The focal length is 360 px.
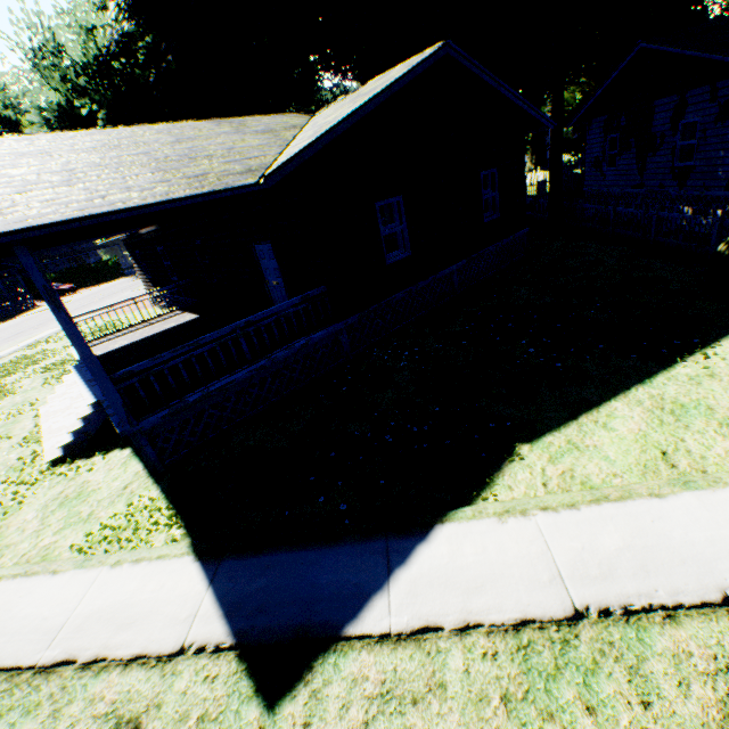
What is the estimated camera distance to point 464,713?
115 inches

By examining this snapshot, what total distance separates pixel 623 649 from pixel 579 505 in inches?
59.7

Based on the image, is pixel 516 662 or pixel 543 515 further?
pixel 543 515

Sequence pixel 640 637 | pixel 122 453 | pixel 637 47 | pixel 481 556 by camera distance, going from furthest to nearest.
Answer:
pixel 637 47 → pixel 122 453 → pixel 481 556 → pixel 640 637

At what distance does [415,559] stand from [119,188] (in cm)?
717

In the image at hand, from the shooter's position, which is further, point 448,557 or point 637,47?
point 637,47

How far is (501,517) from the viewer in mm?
4418

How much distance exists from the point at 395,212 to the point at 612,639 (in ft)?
61.9

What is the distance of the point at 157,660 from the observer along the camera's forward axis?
381 cm

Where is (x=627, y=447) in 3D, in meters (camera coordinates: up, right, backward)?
(-1.15, 3.66, -5.08)

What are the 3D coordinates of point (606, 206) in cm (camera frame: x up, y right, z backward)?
(645, 990, -1491)

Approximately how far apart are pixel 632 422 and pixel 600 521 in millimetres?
2140

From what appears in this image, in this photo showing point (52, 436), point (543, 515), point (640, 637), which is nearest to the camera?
point (640, 637)

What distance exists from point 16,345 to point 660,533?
30267mm

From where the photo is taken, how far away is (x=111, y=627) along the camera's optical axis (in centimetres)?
427

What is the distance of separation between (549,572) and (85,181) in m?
8.81

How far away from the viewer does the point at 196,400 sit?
23.3 feet

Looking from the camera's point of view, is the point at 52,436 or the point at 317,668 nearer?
the point at 317,668

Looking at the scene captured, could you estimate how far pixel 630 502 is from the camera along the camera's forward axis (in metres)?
4.22

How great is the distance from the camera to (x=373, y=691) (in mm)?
3174

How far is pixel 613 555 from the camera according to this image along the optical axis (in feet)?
12.3

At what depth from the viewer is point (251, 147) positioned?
8586 millimetres

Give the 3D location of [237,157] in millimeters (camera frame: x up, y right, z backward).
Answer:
(4444, -2730, -7836)
